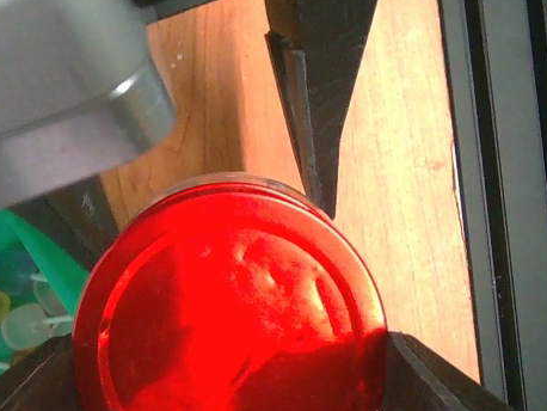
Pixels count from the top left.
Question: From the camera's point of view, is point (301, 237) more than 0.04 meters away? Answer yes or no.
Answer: Yes

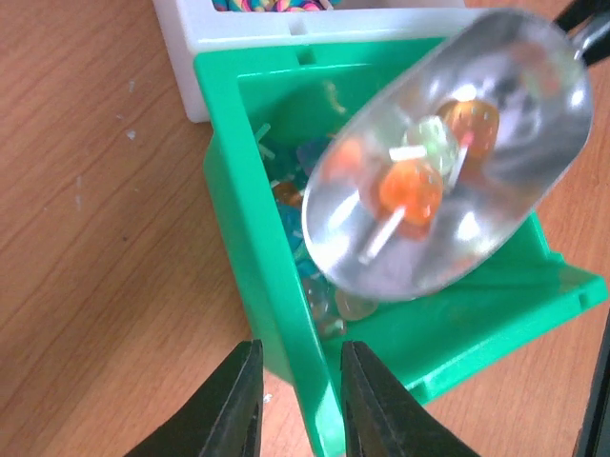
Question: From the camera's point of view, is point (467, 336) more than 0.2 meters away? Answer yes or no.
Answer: No

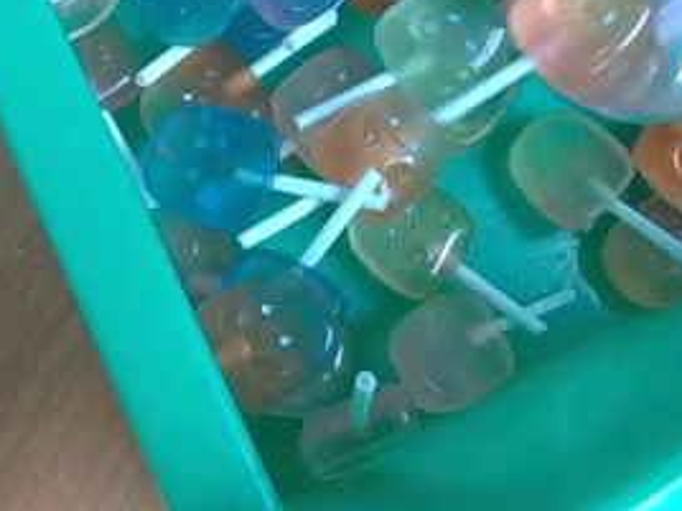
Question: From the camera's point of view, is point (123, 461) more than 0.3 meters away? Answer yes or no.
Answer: No

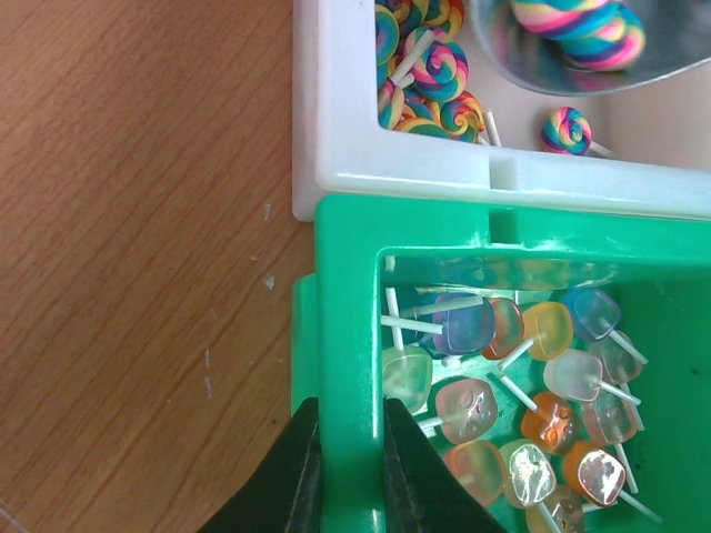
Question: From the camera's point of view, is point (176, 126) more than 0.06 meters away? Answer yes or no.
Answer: Yes

